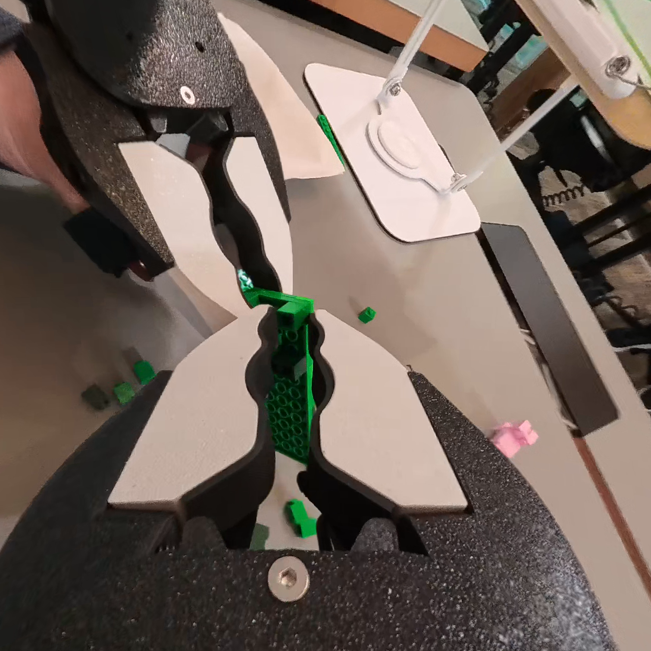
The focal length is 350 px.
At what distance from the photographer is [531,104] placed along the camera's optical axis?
1877mm

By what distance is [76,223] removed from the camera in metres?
0.118

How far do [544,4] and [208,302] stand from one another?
31.4cm

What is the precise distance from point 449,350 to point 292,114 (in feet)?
0.803

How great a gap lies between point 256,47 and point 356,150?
0.411 ft

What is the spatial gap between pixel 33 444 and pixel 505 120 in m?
3.079

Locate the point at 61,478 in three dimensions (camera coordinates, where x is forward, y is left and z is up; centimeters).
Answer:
(6.0, 5.1, -2.9)

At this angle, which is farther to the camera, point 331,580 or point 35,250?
point 35,250

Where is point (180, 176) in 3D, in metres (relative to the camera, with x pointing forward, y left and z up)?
(0.122, 0.053, 0.053)

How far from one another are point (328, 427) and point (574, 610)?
0.047 metres

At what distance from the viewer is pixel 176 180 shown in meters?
0.120

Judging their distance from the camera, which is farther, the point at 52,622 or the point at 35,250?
the point at 35,250

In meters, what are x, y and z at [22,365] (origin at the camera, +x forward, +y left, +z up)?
(0.154, 0.147, -0.020)

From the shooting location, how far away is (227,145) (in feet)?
0.465

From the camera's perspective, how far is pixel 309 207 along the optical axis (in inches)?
11.86

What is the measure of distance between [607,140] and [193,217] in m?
2.378

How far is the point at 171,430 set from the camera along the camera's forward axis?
0.073 metres

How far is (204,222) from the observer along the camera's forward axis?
0.417 ft

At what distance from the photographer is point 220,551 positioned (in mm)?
50

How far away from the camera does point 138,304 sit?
0.194 meters
